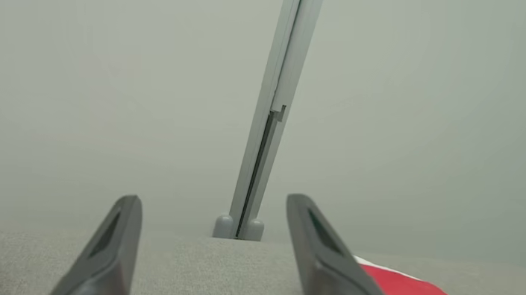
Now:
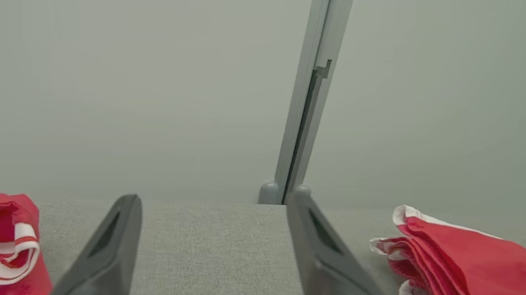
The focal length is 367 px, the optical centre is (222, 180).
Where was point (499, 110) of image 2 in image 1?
[435, 161]
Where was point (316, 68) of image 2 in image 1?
[272, 111]
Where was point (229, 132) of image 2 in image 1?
[188, 166]
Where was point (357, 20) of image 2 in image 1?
[310, 72]
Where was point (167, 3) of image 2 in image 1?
[135, 42]
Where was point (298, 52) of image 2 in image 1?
[256, 97]
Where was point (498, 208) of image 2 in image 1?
[434, 250]
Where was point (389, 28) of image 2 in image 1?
[339, 82]
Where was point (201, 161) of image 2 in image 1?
[159, 192]
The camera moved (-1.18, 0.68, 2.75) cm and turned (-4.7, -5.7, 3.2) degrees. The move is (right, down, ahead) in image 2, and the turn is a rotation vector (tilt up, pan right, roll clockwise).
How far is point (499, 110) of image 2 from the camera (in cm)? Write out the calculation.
In image 1: (435, 161)
Lens distortion: too large to triangulate
Depth by eye ≈ 74.3 cm
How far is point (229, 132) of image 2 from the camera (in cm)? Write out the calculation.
In image 1: (188, 166)
Lens distortion: small
Corrected for the turn = (188, 166) rotated by (4.7, 5.7, -3.2) degrees = (223, 137)
Shift in x = 223 - 229 = -6 px, too small to triangulate
Depth by eye ≈ 71.5 cm
